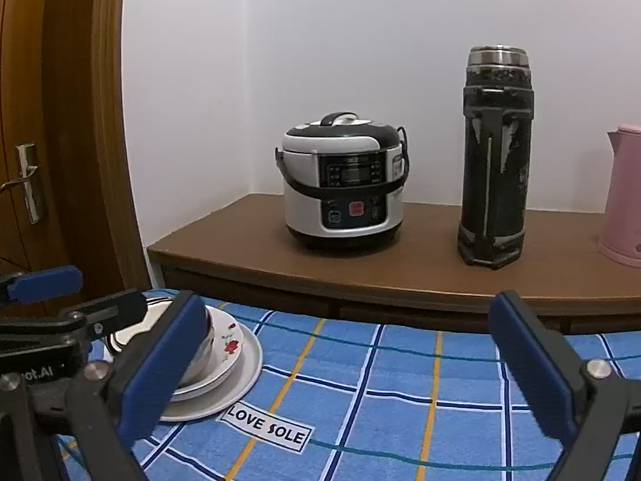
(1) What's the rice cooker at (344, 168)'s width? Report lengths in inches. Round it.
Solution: Roughly 8 inches.
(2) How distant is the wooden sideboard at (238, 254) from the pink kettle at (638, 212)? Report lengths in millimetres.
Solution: Around 696 millimetres, point to point.
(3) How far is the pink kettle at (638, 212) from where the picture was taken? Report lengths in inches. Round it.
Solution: I'd estimate 18 inches.
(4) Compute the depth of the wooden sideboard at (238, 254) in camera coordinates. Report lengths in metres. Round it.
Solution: Estimated at 0.58 metres.
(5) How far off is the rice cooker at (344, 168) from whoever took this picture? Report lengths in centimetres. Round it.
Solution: Estimated at 54 centimetres.
